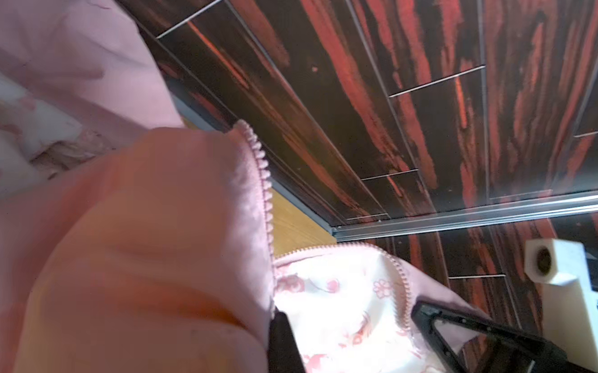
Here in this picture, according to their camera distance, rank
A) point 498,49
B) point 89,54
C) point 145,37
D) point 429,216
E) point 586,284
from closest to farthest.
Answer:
1. point 586,284
2. point 89,54
3. point 145,37
4. point 498,49
5. point 429,216

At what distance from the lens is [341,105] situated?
451 millimetres

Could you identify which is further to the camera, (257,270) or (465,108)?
(465,108)

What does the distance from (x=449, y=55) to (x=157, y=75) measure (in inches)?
13.83

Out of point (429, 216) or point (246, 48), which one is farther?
point (429, 216)

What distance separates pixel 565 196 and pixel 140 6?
0.88m

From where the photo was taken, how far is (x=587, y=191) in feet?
2.32

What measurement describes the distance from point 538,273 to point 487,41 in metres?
0.23

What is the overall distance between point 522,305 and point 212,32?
2.607 ft

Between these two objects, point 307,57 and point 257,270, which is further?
point 307,57

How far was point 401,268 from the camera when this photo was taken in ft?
0.82

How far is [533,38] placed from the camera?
357mm

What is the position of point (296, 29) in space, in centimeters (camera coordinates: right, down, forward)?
(-0.3, -16.8, 33.6)

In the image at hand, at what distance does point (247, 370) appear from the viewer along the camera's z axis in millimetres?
68

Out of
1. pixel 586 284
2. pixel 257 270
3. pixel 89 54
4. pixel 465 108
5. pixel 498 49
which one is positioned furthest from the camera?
pixel 465 108

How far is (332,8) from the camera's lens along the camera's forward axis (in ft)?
1.03

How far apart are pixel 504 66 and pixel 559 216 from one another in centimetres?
52.5

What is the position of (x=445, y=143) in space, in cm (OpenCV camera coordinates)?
(24.0, -7.1, 53.8)

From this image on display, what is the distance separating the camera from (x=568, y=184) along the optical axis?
680 mm

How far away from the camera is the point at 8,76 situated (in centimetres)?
22.8

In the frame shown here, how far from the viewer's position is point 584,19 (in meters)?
0.34

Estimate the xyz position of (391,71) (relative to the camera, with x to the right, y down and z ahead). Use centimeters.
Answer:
(11.5, -13.8, 39.3)

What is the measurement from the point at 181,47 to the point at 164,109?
7.8 centimetres
